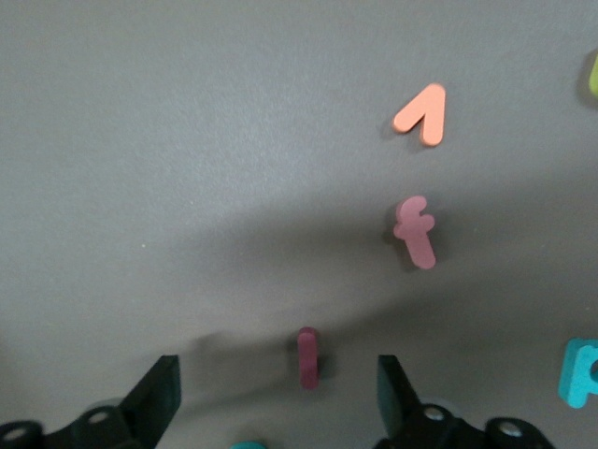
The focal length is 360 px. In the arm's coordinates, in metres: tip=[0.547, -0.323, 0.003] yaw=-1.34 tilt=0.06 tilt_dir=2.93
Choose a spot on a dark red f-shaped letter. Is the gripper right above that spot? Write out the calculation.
Dark red f-shaped letter: at (414, 230)
Spot straight below the gripper: (281, 353)
Offset right in the picture ≈ 0.061 m
Offset up in the picture ≈ 0.061 m
Picture right, in the arm's axes = (cos(yaw), sin(yaw)) = (cos(-1.34), sin(-1.34)) = (0.229, -0.973)
Picture up, in the arm's axes = (-sin(yaw), cos(yaw)) = (0.973, 0.229)
Move = offset right × picture right + offset up × picture up = 0.061 × (0.229, -0.973) + 0.061 × (0.973, 0.229) = (0.073, -0.045) m
Goal = tip + move = (0.547, -0.323) + (0.073, -0.045) = (0.620, -0.368) m
Distance to move = √(0.073² + (-0.045)²) = 0.086 m
Lined up (within 0.02 m)? 0.086 ≥ 0.02, so no
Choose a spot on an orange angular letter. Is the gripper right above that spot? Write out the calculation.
Orange angular letter: at (421, 112)
Spot straight below the gripper: (281, 353)
Offset right in the picture ≈ 0.064 m
Offset up in the picture ≈ 0.111 m
Picture right, in the arm's axes = (cos(yaw), sin(yaw)) = (cos(-1.34), sin(-1.34)) = (0.229, -0.973)
Picture up, in the arm's axes = (-sin(yaw), cos(yaw)) = (0.973, 0.229)
Move = offset right × picture right + offset up × picture up = 0.064 × (0.229, -0.973) + 0.111 × (0.973, 0.229) = (0.123, -0.037) m
Goal = tip + move = (0.547, -0.323) + (0.123, -0.037) = (0.670, -0.360) m
Distance to move = √(0.123² + (-0.037)²) = 0.128 m
Lined up (within 0.02 m)? 0.128 ≥ 0.02, so no
